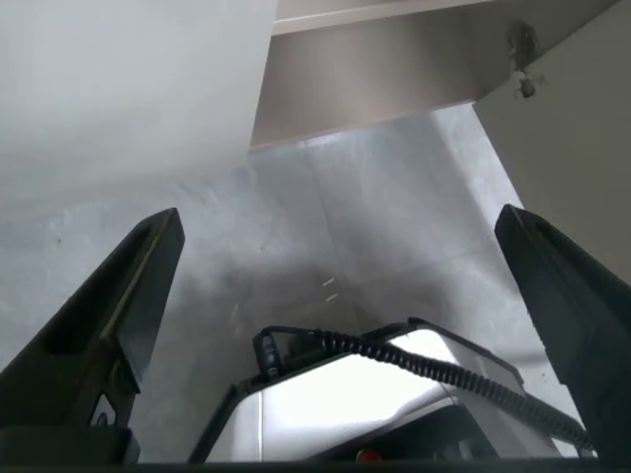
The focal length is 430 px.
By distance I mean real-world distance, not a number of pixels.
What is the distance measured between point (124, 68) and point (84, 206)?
1.495 ft

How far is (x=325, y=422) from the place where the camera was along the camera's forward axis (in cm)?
46.1

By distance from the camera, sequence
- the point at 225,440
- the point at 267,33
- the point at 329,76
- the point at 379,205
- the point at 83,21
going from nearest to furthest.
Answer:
1. the point at 83,21
2. the point at 267,33
3. the point at 225,440
4. the point at 329,76
5. the point at 379,205

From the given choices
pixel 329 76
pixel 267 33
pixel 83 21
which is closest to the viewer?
pixel 83 21

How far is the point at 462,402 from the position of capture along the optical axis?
494 mm

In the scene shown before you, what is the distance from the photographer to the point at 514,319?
30.74 inches

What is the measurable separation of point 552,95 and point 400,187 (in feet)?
0.918

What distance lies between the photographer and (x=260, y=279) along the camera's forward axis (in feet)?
2.288

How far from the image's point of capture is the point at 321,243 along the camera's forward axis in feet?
2.369

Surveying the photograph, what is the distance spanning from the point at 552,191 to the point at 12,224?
31.10 inches

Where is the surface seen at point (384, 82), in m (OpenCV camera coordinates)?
(0.101, -0.226, 0.627)

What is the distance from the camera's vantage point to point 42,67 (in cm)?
23.4

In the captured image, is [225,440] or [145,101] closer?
[145,101]

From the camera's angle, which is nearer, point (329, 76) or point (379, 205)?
point (329, 76)

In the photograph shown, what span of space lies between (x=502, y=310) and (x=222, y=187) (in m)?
0.545

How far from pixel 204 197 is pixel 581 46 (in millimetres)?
545

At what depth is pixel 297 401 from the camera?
45.2 centimetres

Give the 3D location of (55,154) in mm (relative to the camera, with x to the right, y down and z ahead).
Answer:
(-219, -69, 354)

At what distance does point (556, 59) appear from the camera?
514mm

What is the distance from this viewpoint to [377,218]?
2.444ft

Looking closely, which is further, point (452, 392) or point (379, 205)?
point (379, 205)

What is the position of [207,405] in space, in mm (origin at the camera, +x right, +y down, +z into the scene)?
(-172, 267, 666)

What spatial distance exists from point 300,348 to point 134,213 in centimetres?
35.5
